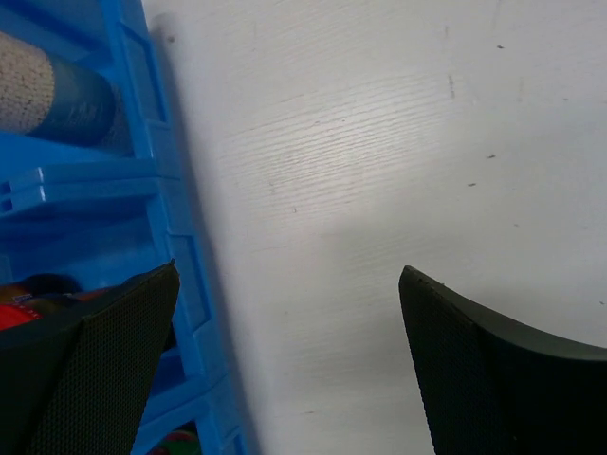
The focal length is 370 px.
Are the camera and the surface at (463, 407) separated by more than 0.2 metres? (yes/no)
No.
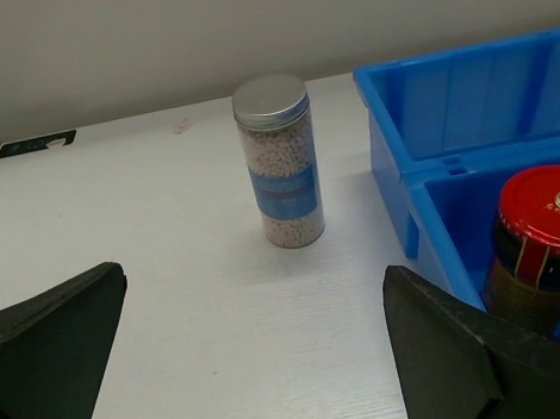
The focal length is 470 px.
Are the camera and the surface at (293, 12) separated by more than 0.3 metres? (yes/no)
Yes.
